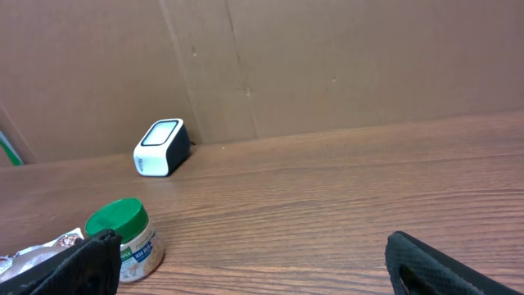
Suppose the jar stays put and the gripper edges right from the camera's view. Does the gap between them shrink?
No.
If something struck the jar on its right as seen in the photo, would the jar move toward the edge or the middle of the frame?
The edge.
